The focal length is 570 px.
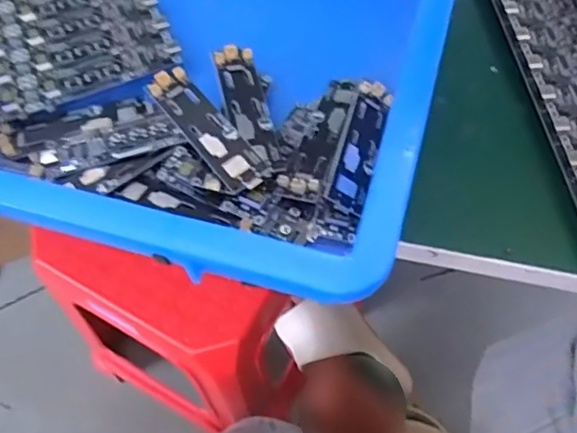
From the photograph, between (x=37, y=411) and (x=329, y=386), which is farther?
(x=37, y=411)

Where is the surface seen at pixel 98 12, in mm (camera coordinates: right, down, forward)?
(-123, -132, 369)

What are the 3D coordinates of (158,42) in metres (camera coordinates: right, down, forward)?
(-0.081, -0.108, 0.355)

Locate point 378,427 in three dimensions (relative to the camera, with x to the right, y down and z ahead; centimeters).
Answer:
(12.2, 28.5, 77.2)

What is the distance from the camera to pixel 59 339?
3.472 feet

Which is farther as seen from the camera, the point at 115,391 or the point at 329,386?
the point at 115,391

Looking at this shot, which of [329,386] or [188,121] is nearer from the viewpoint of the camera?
[188,121]

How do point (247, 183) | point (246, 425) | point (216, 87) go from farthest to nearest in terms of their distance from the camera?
point (246, 425)
point (216, 87)
point (247, 183)

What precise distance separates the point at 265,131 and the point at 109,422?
2.791 feet

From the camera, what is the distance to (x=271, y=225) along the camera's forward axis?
299 mm

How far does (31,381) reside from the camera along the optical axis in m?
1.03

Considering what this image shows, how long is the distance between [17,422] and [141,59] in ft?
2.91

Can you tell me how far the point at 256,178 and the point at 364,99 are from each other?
0.09 metres

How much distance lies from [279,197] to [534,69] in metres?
0.18

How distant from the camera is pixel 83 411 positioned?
39.89 inches

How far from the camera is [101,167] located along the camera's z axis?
31.9 cm

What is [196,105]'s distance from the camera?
31.6 cm

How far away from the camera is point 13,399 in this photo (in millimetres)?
1019

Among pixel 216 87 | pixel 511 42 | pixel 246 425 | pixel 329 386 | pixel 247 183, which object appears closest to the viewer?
pixel 247 183

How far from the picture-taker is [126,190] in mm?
315

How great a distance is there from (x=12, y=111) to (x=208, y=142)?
0.401 feet

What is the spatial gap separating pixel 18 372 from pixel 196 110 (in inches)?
36.02

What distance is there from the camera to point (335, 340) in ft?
2.58
